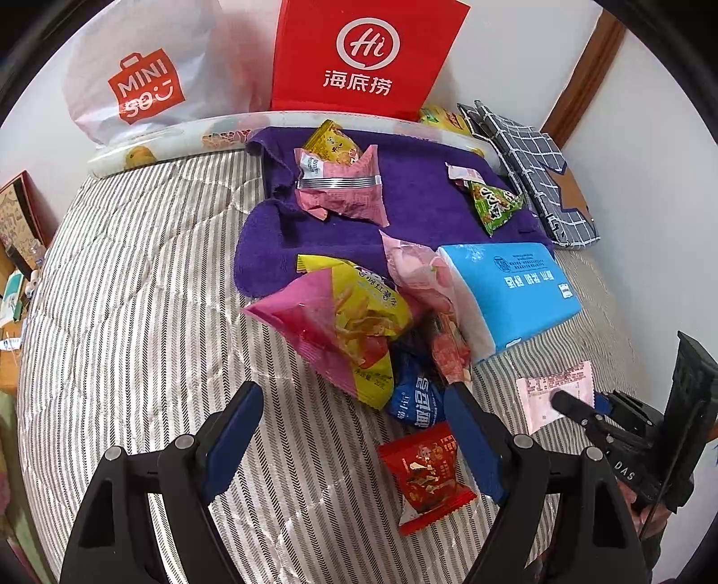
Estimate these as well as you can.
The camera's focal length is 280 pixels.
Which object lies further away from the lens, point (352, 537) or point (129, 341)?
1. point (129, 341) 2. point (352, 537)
1. point (129, 341)

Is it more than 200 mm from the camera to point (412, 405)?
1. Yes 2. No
2. No

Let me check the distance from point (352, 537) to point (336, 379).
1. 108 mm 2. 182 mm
1. 108 mm

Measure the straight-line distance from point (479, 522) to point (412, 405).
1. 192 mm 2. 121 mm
2. 121 mm

